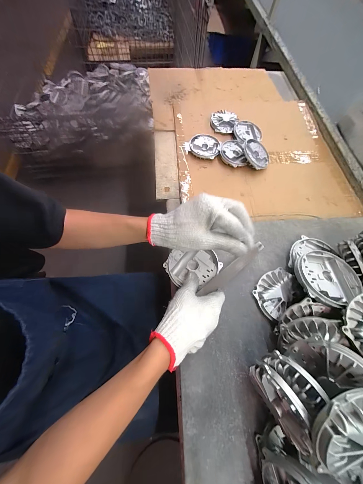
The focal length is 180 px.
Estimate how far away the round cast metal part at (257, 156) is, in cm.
60.9
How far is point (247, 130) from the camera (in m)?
0.64
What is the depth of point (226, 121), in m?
0.67
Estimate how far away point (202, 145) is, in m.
0.63
